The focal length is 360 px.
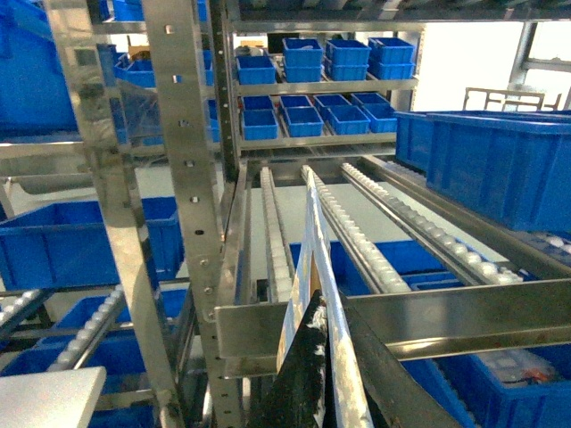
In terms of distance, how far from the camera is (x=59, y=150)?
0.395 meters

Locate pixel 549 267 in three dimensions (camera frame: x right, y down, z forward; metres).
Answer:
(0.368, 0.066, 0.516)

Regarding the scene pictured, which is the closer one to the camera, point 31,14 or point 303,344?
point 303,344

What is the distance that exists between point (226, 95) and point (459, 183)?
2.060 feet

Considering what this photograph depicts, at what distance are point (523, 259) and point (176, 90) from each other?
0.557 metres

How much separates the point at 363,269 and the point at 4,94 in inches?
21.25

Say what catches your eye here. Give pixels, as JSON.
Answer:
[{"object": "table", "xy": [45, 396]}]

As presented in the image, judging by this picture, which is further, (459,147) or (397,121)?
(397,121)

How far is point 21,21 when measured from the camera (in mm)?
451

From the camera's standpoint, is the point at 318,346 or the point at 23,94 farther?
the point at 23,94

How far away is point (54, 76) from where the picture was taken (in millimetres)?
507

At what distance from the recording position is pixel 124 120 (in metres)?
0.418

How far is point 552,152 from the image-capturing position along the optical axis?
530 mm

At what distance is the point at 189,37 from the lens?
0.380 m

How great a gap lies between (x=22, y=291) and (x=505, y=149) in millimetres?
1176

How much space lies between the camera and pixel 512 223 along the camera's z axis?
59.6 cm

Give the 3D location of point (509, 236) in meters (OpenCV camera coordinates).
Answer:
(0.356, 0.024, 0.591)

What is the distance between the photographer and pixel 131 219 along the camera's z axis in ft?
1.448
